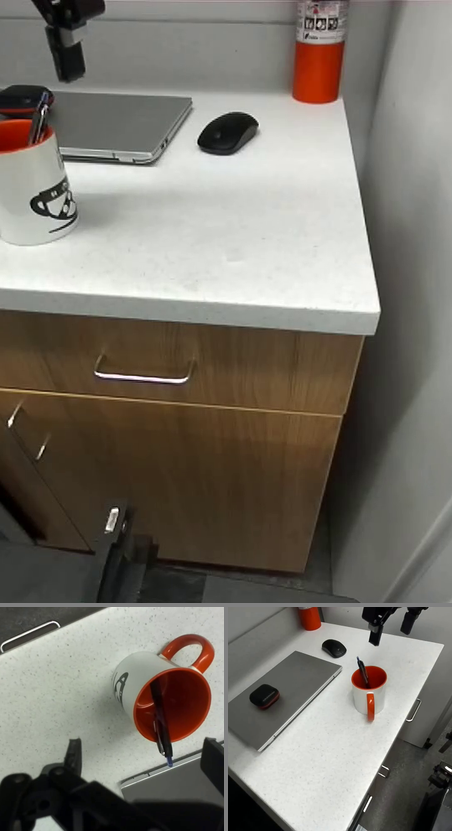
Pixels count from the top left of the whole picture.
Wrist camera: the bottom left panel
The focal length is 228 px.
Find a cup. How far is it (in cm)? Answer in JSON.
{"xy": [136, 678], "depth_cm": 23.9}
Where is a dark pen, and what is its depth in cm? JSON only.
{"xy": [163, 734], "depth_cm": 24.2}
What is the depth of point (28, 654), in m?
0.283
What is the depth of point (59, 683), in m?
0.305
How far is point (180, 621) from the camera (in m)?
0.295
